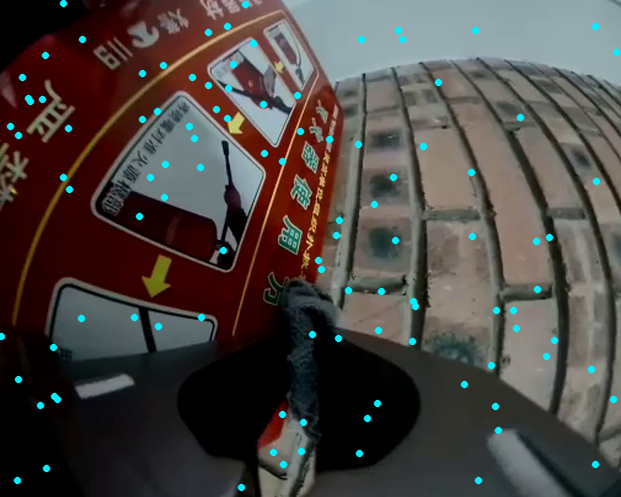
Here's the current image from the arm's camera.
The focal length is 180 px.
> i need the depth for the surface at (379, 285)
~14 centimetres.
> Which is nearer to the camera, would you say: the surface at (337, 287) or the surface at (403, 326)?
The surface at (403, 326).
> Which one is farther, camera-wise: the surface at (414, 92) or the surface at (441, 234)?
The surface at (414, 92).
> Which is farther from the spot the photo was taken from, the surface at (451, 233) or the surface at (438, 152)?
The surface at (438, 152).
